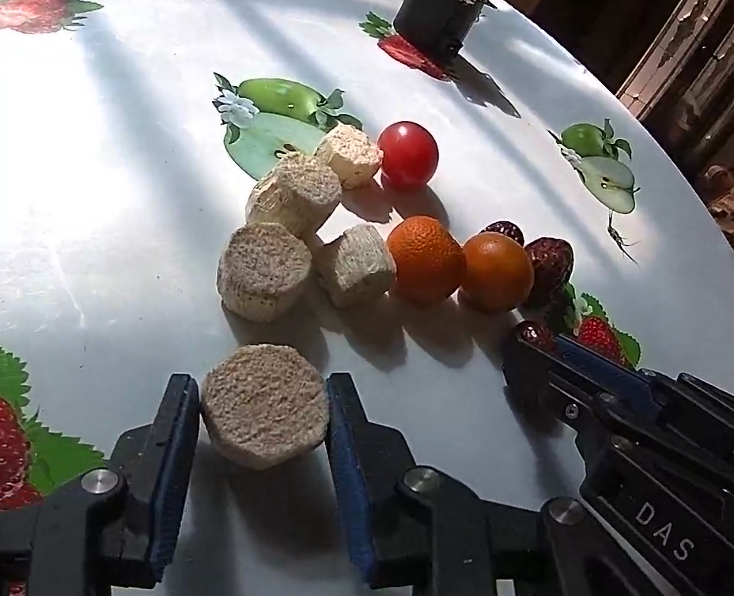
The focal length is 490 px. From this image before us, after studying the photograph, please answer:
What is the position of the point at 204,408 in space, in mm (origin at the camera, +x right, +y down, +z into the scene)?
(-37, 26, 107)

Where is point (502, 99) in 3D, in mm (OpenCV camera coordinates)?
(112, -150, 349)

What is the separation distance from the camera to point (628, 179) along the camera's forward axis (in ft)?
1.118

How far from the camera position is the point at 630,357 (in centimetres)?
23.7

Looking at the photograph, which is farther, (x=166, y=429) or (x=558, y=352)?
(x=558, y=352)

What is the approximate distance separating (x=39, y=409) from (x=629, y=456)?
0.154 m

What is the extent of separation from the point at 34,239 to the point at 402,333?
13.2 cm

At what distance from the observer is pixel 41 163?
0.144 meters

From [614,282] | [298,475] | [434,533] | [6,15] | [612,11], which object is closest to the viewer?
[434,533]

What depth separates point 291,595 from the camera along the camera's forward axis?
112 mm

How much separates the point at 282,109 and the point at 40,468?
189mm

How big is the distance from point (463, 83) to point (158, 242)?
0.273 m

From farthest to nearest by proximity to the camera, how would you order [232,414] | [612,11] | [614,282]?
1. [612,11]
2. [614,282]
3. [232,414]

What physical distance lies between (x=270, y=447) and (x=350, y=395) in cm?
2.2

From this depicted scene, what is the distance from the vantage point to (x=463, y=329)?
19.2 centimetres

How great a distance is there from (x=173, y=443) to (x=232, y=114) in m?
0.162

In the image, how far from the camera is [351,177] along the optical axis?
19.9cm

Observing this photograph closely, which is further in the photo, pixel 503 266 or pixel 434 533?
pixel 503 266

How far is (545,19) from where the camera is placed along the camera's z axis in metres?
1.113

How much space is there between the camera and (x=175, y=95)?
19.3 centimetres

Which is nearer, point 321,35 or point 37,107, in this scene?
point 37,107

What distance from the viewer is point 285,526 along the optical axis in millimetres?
122

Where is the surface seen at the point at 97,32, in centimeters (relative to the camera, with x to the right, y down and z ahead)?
(-13.5, -14.0, 19.7)
